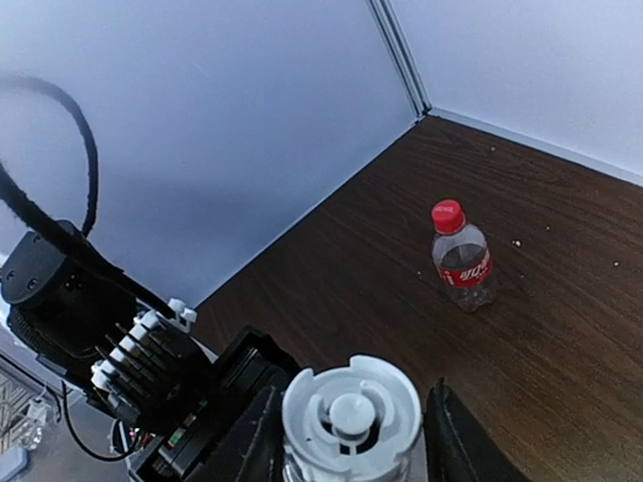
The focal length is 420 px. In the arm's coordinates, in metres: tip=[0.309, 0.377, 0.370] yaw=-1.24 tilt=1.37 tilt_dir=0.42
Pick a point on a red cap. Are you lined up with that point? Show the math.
Red cap: pixel (449, 219)
Where the gripper would land if lowered vertically: (354, 408)
Error right in the image ≈ 0.023 m
Error up in the image ≈ 0.258 m
Image right, in the arm's axes = (cos(yaw), sin(yaw)) = (cos(-1.24), sin(-1.24)) = (0.325, -0.946)
Image up, in the arm's axes = (-sin(yaw), cos(yaw)) = (0.946, 0.325)
Move = error right × image right + error up × image up = 0.023 × (0.325, -0.946) + 0.258 × (0.946, 0.325) = (0.252, 0.062) m
New position = tip + move = (0.309, 0.377) + (0.252, 0.062) = (0.561, 0.439) m
Distance to move = √(0.252² + 0.062²) = 0.260 m
Lined up (within 0.02 m)? 0.260 ≥ 0.02, so no
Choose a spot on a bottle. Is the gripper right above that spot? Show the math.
Bottle: pixel (460, 250)
Where the gripper would land if lowered vertically: (354, 408)
Error right in the image ≈ 0.023 m
Error up in the image ≈ 0.255 m
Image right, in the arm's axes = (cos(yaw), sin(yaw)) = (cos(-1.24), sin(-1.24)) = (0.325, -0.946)
Image up, in the arm's axes = (-sin(yaw), cos(yaw)) = (0.946, 0.325)
Move = error right × image right + error up × image up = 0.023 × (0.325, -0.946) + 0.255 × (0.946, 0.325) = (0.249, 0.061) m
New position = tip + move = (0.309, 0.377) + (0.249, 0.061) = (0.558, 0.438) m
Distance to move = √(0.249² + 0.061²) = 0.256 m
Lined up (within 0.02 m)? 0.256 ≥ 0.02, so no
